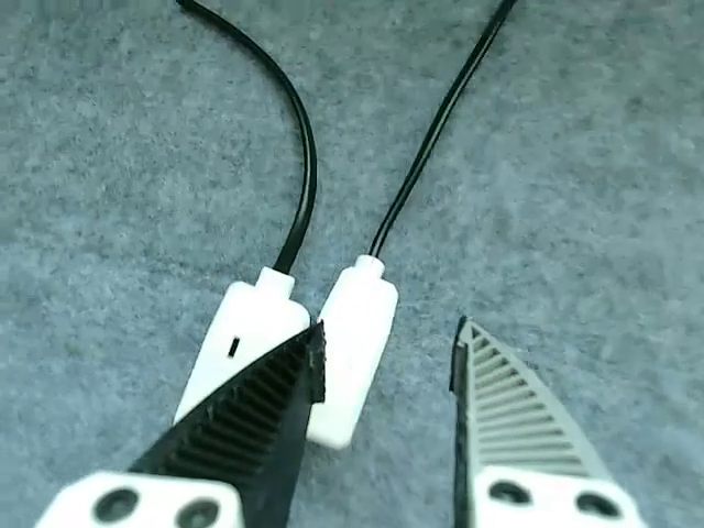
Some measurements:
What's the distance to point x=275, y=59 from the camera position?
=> roughly 18cm
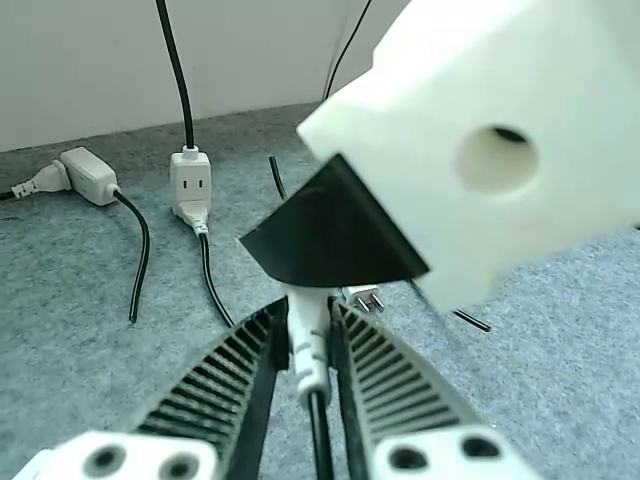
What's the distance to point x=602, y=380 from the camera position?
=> roughly 36cm
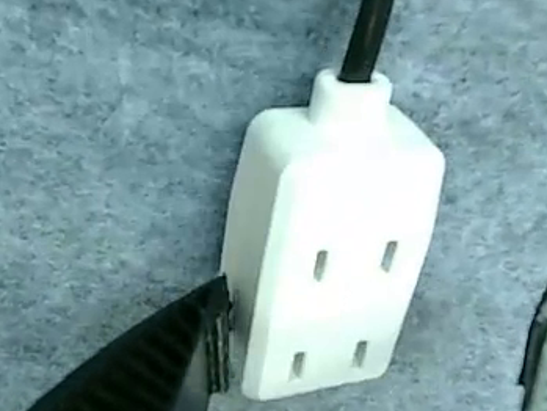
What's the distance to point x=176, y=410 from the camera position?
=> roughly 10cm
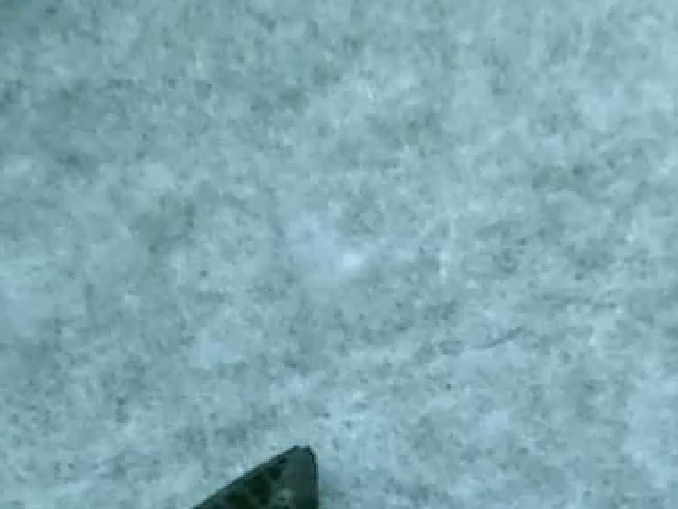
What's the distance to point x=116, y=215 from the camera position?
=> roughly 13cm
